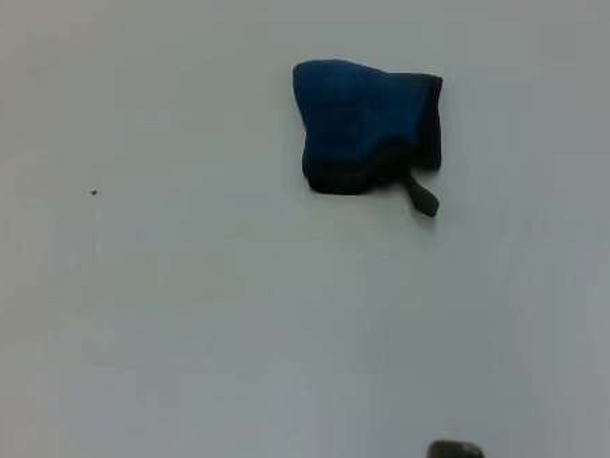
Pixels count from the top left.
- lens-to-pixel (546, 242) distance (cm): 56
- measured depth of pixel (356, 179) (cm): 59
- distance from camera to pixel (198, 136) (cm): 62
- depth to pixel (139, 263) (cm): 56
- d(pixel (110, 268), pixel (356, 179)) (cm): 18
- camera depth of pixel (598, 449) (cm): 48
